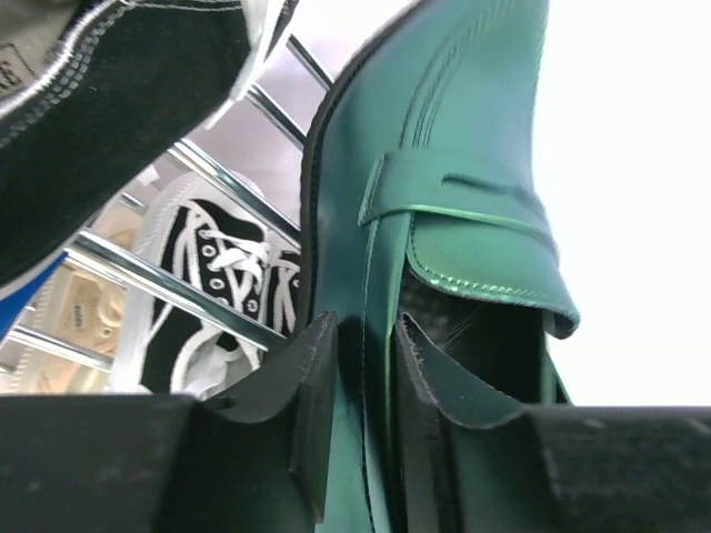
> closest to cam between the surface at [350, 327] and the surface at [653, 187]?
the surface at [350, 327]
> Please estimate how far the surface at [350, 327] lies from the surface at [413, 384]. I need it in mm. Roughly is fine. Write numbers in words.
fifty-six millimetres
> how far past the surface at [452, 242] is the surface at [190, 174], depth-wise
I need it in mm. Roughly is fine. Write numbers in words.
two hundred one millimetres
> Would the surface at [151, 122] be more than 200 millimetres from the camera in this shot?
nope
> Can you see whether the surface at [413, 384] or the surface at [488, 108] is farther from the camera?
the surface at [488, 108]
